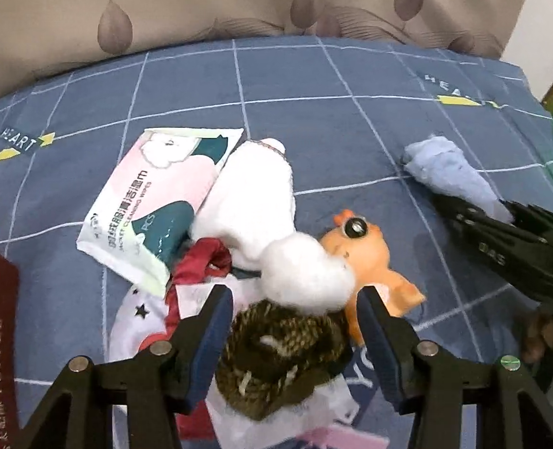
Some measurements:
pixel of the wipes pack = 146,198
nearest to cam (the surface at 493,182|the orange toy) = orange toy
